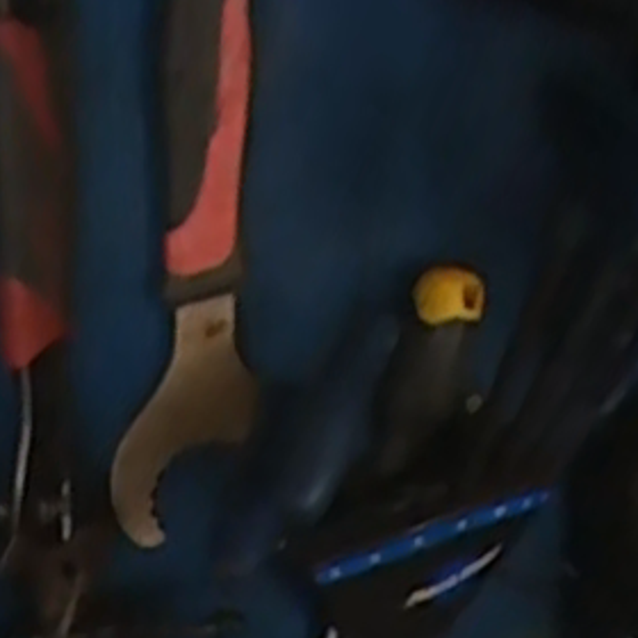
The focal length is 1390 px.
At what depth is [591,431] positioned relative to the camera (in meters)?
0.64

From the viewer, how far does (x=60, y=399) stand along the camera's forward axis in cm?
46.6

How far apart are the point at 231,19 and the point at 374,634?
281 mm

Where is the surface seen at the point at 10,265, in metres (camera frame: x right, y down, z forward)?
(-0.096, -0.017, 0.431)

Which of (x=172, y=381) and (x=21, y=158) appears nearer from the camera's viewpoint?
(x=21, y=158)

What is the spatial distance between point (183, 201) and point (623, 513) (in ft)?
0.98

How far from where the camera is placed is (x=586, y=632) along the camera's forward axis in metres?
0.70

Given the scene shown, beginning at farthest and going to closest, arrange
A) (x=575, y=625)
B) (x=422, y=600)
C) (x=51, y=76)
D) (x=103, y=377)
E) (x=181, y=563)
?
(x=575, y=625)
(x=422, y=600)
(x=181, y=563)
(x=103, y=377)
(x=51, y=76)

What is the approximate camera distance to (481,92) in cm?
53.8

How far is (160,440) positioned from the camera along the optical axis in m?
0.52

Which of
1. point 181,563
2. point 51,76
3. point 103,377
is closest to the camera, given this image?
point 51,76

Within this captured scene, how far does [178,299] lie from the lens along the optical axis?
501 mm

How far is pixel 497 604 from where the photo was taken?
712mm

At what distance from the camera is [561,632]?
709mm

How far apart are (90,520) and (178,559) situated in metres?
0.05

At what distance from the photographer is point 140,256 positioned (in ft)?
1.58

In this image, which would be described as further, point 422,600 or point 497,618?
point 497,618

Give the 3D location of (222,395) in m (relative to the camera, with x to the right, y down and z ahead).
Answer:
(-0.037, 0.029, 0.533)

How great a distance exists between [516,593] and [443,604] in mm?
107

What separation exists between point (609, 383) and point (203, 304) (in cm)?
20.4

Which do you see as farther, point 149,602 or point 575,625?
point 575,625

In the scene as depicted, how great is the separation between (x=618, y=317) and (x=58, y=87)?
0.26 m

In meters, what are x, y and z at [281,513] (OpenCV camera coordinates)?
(-0.012, 0.064, 0.456)
